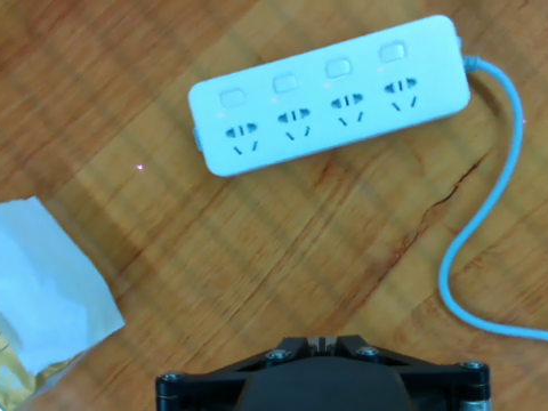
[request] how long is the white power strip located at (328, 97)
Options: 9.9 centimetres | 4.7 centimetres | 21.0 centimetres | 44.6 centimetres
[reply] 21.0 centimetres
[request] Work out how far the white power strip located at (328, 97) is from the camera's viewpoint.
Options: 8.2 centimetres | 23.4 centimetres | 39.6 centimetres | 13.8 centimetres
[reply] 39.6 centimetres
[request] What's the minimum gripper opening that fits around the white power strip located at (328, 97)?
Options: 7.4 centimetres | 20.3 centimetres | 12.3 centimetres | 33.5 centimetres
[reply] 7.4 centimetres
